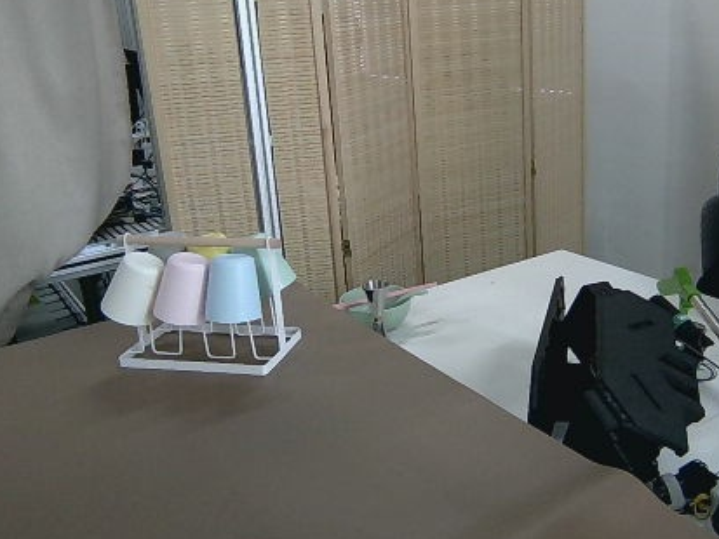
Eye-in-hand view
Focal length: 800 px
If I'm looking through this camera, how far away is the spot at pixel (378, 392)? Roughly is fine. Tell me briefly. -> Roughly 1.0 m from the viewpoint.
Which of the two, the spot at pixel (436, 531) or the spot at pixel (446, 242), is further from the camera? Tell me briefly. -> Probably the spot at pixel (446, 242).
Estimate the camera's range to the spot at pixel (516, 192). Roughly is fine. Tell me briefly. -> Roughly 2.5 m from the viewpoint.
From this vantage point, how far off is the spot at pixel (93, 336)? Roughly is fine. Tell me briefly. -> 1.3 m from the camera.
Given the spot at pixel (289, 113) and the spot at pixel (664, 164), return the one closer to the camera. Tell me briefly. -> It's the spot at pixel (289, 113).
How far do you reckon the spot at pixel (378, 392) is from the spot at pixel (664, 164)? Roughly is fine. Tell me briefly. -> That's roughly 2.4 m.
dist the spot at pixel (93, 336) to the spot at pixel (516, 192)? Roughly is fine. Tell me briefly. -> About 1.6 m.
